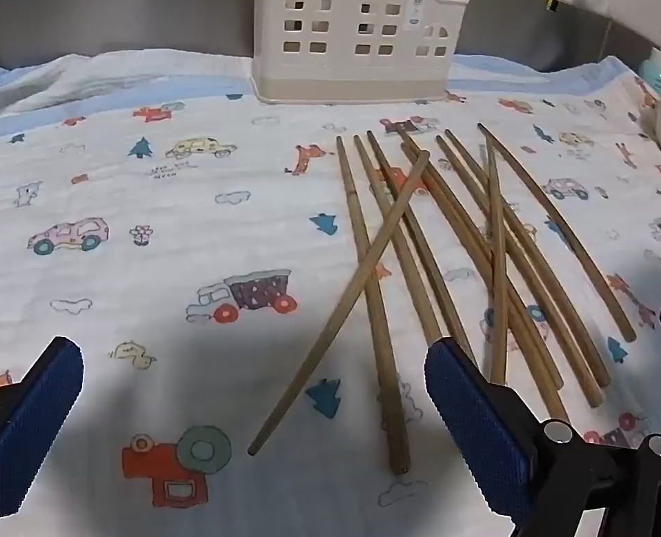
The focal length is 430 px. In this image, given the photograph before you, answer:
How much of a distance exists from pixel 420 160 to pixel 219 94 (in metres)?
0.19

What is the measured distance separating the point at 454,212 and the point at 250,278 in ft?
0.46

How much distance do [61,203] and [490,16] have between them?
53.3 centimetres

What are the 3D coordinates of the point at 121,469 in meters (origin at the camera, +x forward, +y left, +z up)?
(0.142, 0.078, -0.083)

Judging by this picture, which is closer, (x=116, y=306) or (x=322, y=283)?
(x=116, y=306)

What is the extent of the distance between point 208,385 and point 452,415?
0.373 feet

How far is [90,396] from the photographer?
0.16 meters

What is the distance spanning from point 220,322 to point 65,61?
1.007 feet

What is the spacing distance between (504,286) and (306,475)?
0.15 metres

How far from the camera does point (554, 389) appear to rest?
7.58 inches

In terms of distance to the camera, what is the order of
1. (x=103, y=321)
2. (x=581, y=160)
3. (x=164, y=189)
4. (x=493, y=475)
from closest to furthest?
(x=493, y=475) → (x=103, y=321) → (x=164, y=189) → (x=581, y=160)

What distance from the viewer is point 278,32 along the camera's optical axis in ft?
0.98

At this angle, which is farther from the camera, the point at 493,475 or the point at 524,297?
the point at 524,297

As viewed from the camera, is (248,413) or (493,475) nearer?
(493,475)

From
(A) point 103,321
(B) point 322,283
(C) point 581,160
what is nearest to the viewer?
(A) point 103,321

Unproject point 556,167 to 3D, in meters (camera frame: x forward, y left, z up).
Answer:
(0.345, -0.211, 0.085)

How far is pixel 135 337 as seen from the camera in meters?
0.18

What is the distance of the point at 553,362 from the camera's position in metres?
0.20

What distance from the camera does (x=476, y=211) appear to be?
0.28 meters

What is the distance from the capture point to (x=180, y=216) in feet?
0.79

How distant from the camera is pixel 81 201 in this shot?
23.5 cm

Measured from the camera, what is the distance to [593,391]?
194mm

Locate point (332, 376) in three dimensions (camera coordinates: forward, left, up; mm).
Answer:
(189, -2, -48)
